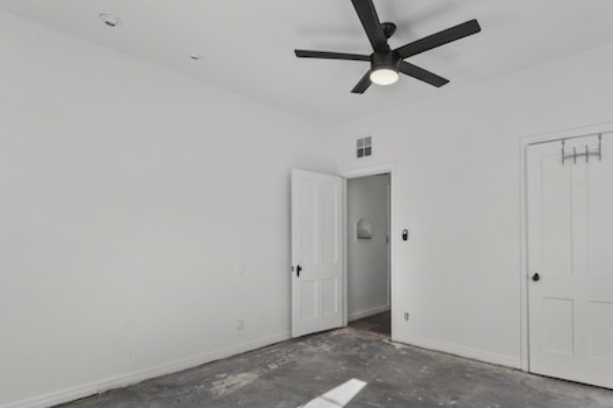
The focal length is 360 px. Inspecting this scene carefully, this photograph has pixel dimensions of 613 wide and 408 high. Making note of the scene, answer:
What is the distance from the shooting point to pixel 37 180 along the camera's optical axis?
3.16m

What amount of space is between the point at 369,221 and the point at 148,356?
3.86 meters

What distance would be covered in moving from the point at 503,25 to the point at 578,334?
275cm

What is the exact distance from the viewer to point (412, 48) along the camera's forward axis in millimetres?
2596

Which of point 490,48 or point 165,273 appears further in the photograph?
point 165,273

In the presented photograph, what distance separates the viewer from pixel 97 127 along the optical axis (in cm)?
349

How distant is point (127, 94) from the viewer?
3.69m

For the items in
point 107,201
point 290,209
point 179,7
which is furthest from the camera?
point 290,209

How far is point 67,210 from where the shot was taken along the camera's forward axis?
3.26 m

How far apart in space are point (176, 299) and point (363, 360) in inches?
80.8

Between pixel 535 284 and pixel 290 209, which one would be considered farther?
pixel 290 209

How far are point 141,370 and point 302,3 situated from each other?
345 cm

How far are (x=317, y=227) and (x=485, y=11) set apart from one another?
308cm

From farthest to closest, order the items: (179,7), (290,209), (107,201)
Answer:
(290,209), (107,201), (179,7)

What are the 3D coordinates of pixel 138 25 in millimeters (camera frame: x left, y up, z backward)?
(1310, 1407, -3205)

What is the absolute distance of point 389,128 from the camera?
4.68 meters

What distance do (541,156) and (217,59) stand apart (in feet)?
10.7

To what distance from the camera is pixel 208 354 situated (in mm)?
3914

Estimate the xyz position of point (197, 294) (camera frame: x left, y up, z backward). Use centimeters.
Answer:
(114, -98, -395)

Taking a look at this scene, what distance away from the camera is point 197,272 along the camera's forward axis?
399 cm

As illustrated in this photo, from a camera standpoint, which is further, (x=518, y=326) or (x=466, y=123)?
(x=466, y=123)

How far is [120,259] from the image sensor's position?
349 cm

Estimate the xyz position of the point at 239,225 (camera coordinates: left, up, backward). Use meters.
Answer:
(0.76, -0.28, -4.39)
